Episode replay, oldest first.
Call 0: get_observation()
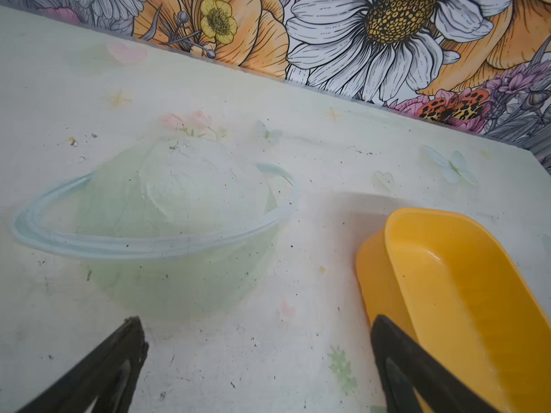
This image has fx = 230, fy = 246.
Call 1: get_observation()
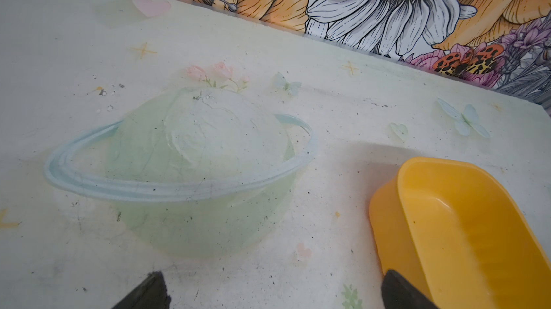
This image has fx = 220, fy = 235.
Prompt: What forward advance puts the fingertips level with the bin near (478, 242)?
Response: The along-axis distance from the fingertips to the bin near (478, 242) works out to 14.0 cm.

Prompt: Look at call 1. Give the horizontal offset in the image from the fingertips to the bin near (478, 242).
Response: For the fingers to line up with the bin near (478, 242), the hand should shift 25.9 cm right.

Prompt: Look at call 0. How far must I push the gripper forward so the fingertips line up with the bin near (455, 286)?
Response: The along-axis distance from the fingertips to the bin near (455, 286) works out to 15.0 cm.

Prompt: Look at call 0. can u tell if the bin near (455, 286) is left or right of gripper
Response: To bring the tool in line with the bin near (455, 286), nudge it right.

